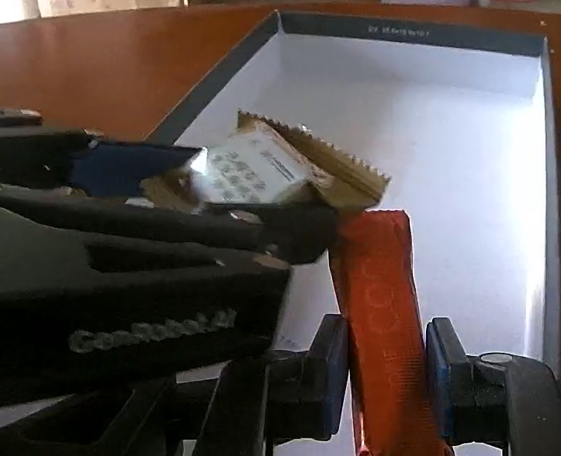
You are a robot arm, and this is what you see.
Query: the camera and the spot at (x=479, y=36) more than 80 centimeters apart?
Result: No
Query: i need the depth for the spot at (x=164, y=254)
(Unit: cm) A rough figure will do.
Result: I'd estimate 12 centimeters.
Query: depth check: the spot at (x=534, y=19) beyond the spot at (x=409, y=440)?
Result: Yes
